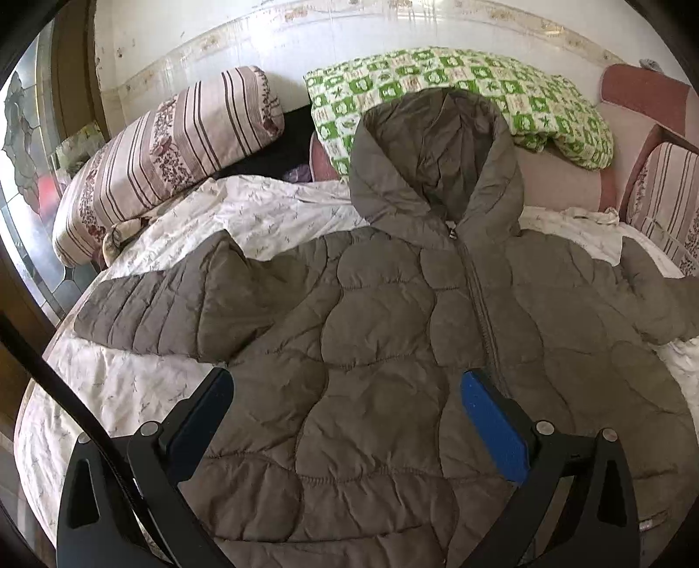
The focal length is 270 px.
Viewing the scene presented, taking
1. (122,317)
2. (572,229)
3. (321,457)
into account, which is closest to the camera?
(321,457)

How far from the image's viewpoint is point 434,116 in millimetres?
340

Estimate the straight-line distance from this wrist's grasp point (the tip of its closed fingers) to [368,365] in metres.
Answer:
0.085

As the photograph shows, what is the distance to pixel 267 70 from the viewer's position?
57.6 cm

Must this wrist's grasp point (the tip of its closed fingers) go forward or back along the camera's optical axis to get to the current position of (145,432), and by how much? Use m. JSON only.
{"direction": "back", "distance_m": 0.073}

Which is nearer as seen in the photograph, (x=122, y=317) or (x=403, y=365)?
(x=403, y=365)

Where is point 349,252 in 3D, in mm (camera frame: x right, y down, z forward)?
(2, -51, 345)

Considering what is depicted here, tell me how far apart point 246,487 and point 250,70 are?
2.540 ft

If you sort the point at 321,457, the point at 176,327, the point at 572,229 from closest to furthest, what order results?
1. the point at 321,457
2. the point at 176,327
3. the point at 572,229

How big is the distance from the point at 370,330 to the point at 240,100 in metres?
0.534

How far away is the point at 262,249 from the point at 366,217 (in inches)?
6.84

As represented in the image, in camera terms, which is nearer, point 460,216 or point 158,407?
point 158,407

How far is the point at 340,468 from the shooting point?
149mm

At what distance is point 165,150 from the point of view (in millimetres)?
426

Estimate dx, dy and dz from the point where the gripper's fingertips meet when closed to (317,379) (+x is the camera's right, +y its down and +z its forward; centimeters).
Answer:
(-2.4, 3.4, 7.3)

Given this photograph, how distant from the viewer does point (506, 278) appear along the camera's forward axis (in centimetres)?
28.1

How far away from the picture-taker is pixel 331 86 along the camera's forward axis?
0.421m

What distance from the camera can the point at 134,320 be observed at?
11.02 inches

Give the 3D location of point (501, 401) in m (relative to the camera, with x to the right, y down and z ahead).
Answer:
(0.055, 0.039, 0.079)

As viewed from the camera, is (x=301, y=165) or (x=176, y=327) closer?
(x=176, y=327)

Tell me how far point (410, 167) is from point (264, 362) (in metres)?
0.355

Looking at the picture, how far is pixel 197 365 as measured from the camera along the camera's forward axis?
25.1cm

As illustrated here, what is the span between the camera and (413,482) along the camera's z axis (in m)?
0.137

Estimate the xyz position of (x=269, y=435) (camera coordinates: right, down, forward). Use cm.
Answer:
(-5.6, 10.3, 16.8)

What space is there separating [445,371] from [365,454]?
0.094 m

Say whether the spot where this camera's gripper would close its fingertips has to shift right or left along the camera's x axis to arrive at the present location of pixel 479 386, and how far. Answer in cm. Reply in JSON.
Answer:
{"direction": "right", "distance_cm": 5.2}

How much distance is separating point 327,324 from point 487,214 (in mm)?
279
